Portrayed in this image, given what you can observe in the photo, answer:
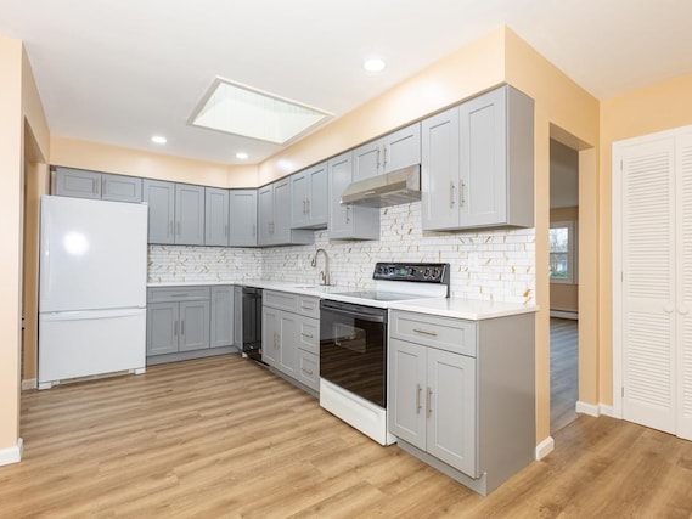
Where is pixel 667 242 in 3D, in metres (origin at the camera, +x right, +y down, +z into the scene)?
(2.33, -0.12, 2.60)

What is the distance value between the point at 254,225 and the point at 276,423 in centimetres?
317

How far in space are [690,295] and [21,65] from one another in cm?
476

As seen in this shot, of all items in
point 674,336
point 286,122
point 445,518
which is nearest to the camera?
point 445,518

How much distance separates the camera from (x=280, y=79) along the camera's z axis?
292cm

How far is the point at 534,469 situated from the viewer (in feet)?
7.11

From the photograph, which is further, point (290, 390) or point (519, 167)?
point (290, 390)

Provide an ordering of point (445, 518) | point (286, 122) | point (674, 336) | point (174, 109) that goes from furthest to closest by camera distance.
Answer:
point (286, 122) > point (174, 109) > point (674, 336) > point (445, 518)

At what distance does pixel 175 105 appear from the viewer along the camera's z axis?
3.43 m

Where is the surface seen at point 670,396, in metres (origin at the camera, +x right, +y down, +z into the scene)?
(2.35, 0.99, 2.58)

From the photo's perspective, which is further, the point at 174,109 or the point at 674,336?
the point at 174,109

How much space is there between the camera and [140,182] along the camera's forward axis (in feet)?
15.6

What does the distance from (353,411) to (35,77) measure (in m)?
3.55

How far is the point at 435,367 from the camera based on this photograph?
2115mm

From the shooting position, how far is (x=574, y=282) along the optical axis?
7.75 metres

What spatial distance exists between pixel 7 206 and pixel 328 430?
101 inches

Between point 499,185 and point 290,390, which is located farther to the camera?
point 290,390

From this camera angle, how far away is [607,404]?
294 centimetres

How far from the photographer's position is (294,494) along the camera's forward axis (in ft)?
6.49

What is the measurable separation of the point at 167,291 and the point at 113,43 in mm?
2866

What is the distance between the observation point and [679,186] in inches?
100

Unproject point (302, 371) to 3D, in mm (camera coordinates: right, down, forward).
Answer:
(-399, 1030, 3434)

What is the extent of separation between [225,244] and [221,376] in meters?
1.93
